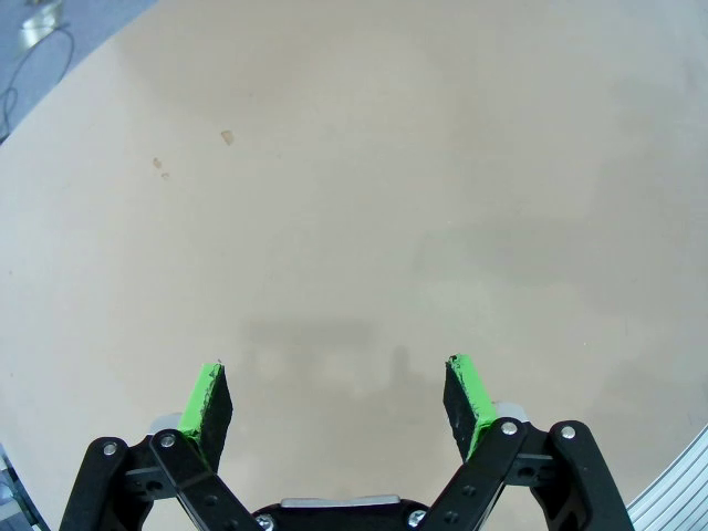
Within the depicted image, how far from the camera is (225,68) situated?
274 mm

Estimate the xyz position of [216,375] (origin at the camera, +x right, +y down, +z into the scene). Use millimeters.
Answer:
(-47, 36, 128)

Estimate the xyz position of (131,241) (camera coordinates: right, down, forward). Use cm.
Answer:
(-16.6, -2.2, 26.8)

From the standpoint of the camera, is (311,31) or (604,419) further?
(311,31)

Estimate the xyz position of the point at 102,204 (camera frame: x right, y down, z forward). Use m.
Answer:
(-0.200, -0.053, 0.273)

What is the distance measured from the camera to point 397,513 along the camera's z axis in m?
0.073

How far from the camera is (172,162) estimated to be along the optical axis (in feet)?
0.888

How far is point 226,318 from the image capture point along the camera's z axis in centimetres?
25.7

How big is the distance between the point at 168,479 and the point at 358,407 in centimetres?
17.6

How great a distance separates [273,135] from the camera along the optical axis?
26.5 centimetres

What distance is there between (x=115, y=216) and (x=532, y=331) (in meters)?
0.313

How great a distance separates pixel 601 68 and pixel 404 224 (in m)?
0.216

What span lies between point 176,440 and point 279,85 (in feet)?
0.830

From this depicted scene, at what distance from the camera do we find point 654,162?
0.242m

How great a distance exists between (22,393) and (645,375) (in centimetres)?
52.3

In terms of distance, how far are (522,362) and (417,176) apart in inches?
5.50

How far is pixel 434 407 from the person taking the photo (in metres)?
0.242

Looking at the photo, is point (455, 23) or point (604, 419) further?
point (455, 23)

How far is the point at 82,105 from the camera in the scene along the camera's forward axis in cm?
28.5

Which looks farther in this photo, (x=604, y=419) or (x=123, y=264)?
(x=123, y=264)

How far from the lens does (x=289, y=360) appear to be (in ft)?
0.825
